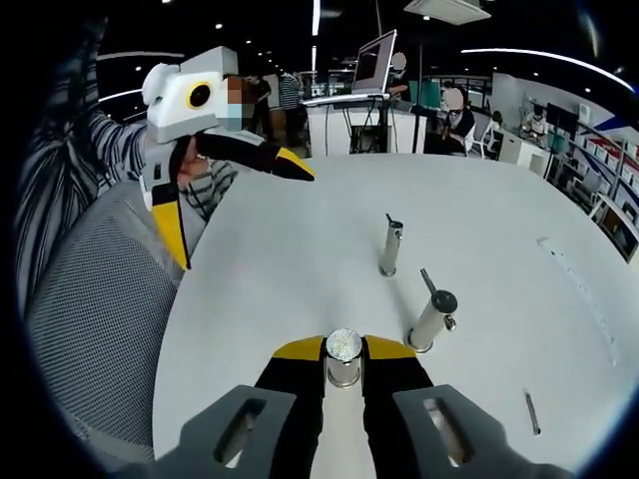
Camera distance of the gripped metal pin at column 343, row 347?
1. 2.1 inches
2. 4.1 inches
2. 4.1 inches
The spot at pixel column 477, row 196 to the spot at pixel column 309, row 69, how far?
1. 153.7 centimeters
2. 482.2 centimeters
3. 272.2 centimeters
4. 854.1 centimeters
2. 482.2 centimeters
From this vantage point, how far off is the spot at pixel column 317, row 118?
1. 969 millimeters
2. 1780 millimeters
2. 1780 millimeters
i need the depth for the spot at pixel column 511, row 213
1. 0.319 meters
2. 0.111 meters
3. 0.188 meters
1. 0.319 meters
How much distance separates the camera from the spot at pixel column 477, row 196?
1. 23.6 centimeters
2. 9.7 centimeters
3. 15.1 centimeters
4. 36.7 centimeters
4. 36.7 centimeters
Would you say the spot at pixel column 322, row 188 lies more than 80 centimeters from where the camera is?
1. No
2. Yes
1. No
